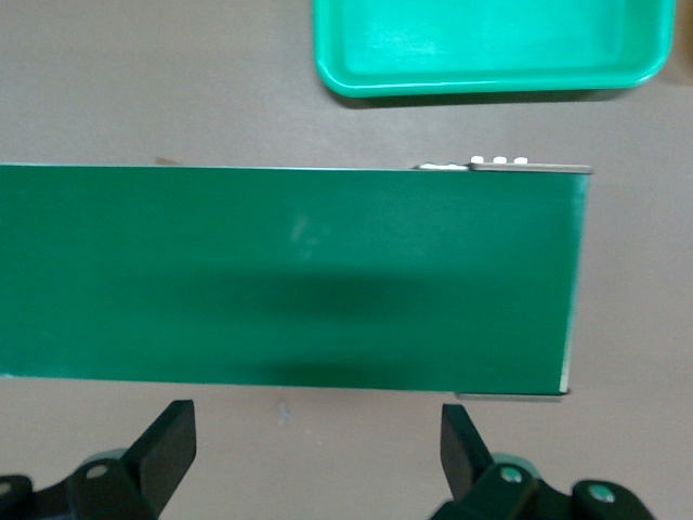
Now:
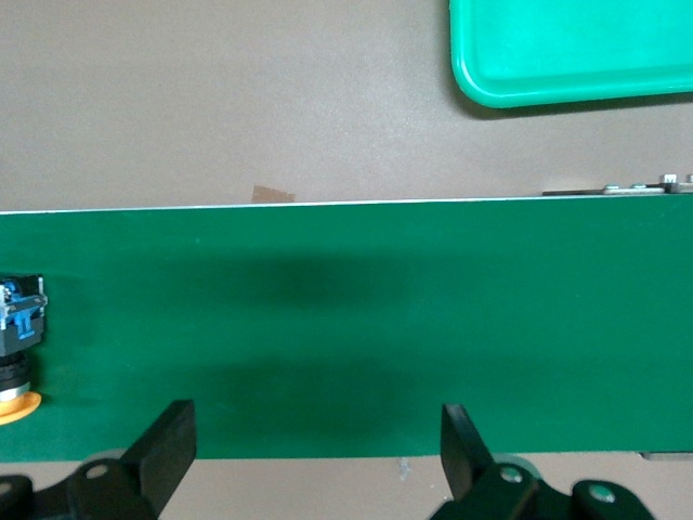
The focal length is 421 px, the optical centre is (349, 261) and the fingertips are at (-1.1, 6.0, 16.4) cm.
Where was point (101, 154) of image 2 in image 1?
[28, 123]
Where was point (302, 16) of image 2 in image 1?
[199, 15]
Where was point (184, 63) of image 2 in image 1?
[99, 50]
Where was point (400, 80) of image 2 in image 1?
[280, 72]
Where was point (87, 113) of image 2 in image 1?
[16, 87]
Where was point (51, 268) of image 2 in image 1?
out of view
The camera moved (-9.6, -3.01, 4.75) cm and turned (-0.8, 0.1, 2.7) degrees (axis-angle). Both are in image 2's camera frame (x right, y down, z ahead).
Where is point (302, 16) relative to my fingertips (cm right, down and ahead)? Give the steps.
In image 1: (199, 15)
Lens distortion: small
With the camera's turn undone = (199, 15) rotated by (0.8, -0.1, -2.7) degrees = (185, 14)
Parallax in x = 185 - 302 = -117 px
Pixels from centre = 185 - 349 = -164 px
Depth = (focal length · move right - pixels from centre · move ahead) / parallax = (421 · (-9.6) - (-164) · 4.75) / (-117) = (-4041.6 - (-779)) / (-117) = -3262.6 / (-117) = 27.9 cm
Right of the camera ≈ -3.1 cm
Down from the camera ≈ -16.4 cm
Offset = (right, down, depth) - fingertips = (-3.1, -16.4, 27.9) - (-1.1, 6.0, 16.4) = (-2.0, -22.4, 11.5) cm
Between the fingers? no
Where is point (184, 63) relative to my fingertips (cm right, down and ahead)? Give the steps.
In image 1: (99, 50)
Lens distortion: small
With the camera's turn undone = (99, 50) rotated by (0.8, -0.1, -2.7) degrees = (86, 55)
Parallax in x = 86 - 184 = -98 px
Pixels from centre = 86 - 349 = -263 px
Depth = (focal length · move right - pixels from centre · move ahead) / parallax = (421 · (-9.6) - (-263) · 4.75) / (-98) = (-4041.6 - (-1249.25)) / (-98) = -2792.35 / (-98) = 28.5 cm
Right of the camera ≈ -11.3 cm
Down from the camera ≈ -13.6 cm
Offset = (right, down, depth) - fingertips = (-11.3, -13.6, 28.5) - (-1.1, 6.0, 16.4) = (-10.2, -19.6, 12.1) cm
Between the fingers? no
